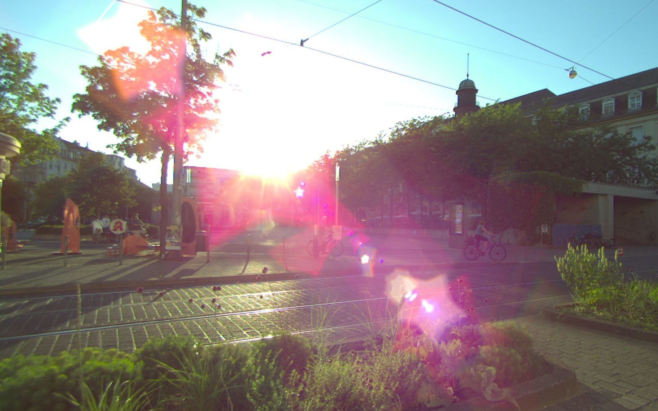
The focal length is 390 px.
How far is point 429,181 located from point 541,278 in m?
25.9

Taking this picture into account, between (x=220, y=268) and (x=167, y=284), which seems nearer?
(x=167, y=284)

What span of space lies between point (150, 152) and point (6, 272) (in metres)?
7.86

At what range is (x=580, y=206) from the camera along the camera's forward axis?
3160 cm

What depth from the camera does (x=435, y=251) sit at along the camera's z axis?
1996 centimetres

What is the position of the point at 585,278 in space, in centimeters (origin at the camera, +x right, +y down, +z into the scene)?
(419, 114, 618)

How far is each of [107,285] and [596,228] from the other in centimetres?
3392

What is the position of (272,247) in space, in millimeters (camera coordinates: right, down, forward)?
(-3137, 2239, 21609)

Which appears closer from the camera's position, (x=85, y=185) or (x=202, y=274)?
(x=202, y=274)

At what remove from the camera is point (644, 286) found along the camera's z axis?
6.47 meters

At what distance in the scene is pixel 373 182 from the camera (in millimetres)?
47566

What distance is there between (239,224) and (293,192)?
29879mm

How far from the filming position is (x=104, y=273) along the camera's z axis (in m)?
10.4

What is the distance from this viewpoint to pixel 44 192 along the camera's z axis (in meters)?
53.7

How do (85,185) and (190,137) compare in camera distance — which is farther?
(85,185)

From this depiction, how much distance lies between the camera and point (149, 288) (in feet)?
27.8

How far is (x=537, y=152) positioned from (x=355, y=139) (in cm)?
2467

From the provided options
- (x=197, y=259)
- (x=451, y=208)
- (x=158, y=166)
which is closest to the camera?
(x=197, y=259)

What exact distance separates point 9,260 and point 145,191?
2522 inches

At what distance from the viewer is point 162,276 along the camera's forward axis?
930 cm

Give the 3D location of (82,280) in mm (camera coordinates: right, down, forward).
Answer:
(-5362, 1569, 8550)

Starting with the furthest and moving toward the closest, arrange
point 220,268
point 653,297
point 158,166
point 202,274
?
point 158,166 > point 220,268 > point 202,274 > point 653,297

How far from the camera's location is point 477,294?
8.04m
